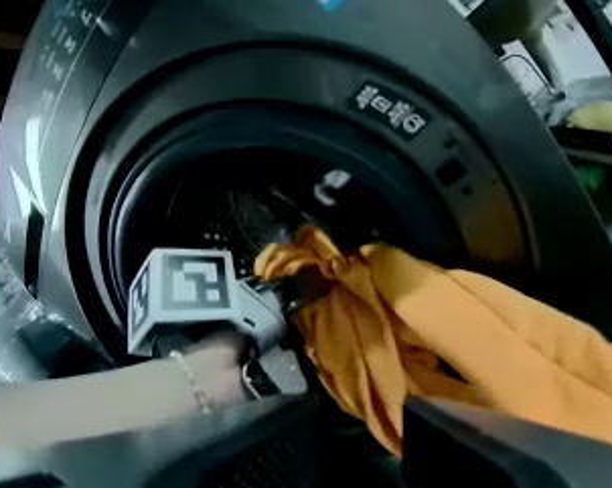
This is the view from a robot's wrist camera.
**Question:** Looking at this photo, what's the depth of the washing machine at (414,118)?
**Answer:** 20.0 centimetres

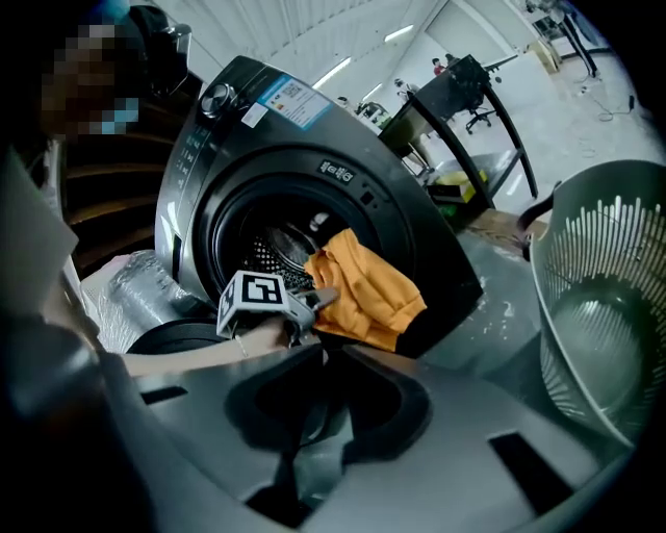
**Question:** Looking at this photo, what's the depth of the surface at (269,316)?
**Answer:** 20.1 centimetres

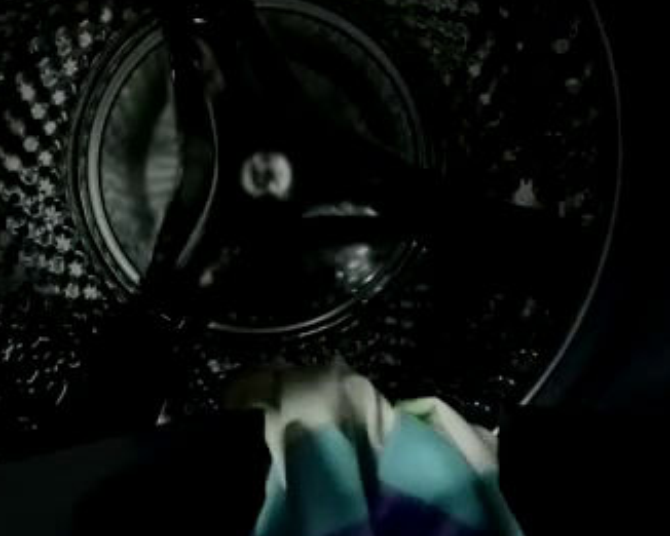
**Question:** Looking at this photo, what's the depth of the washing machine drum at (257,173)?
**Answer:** 44.8 centimetres

